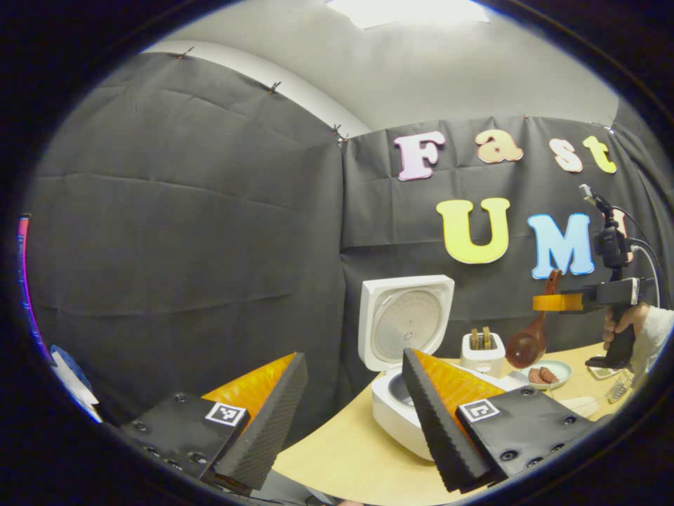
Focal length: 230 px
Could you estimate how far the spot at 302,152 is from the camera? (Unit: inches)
About 41.4 in.
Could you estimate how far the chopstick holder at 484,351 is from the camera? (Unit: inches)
About 19.7 in.
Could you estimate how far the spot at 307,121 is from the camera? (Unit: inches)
About 43.3 in.
